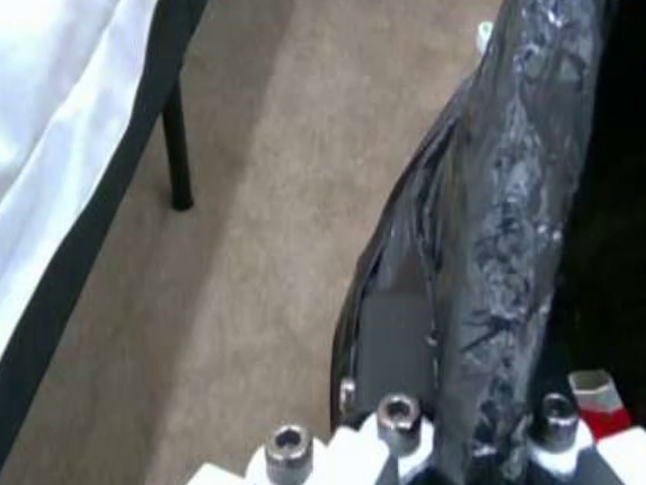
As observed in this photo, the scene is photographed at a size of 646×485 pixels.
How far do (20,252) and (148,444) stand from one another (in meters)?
0.38

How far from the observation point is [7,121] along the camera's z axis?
0.673 feet

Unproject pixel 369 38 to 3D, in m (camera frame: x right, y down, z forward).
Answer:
(0.086, -0.267, 0.979)

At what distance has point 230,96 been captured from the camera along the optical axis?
2.821 ft

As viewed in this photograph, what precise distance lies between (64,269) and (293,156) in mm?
472

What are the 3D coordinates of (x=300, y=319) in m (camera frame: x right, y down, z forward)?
(-0.024, 0.069, 0.667)

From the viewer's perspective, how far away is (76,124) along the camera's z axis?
257 millimetres

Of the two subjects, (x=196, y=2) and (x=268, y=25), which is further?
(x=268, y=25)

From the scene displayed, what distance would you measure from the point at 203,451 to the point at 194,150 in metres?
0.34

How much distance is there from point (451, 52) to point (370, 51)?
0.15 m

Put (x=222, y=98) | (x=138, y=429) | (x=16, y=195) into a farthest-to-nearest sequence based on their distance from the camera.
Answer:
(x=222, y=98), (x=138, y=429), (x=16, y=195)

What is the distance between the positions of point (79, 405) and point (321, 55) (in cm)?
55.8

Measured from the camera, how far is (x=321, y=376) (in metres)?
0.63

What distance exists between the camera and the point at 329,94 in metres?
0.89

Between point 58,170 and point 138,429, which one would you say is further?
point 138,429

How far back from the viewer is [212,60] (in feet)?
2.94

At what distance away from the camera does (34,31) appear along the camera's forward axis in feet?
0.69

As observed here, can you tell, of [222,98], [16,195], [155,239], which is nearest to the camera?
[16,195]

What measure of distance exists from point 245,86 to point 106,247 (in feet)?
0.96

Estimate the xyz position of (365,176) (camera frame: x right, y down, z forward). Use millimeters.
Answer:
(66, -72, 804)

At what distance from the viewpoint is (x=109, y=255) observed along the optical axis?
690 mm

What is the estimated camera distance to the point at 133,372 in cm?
61.3
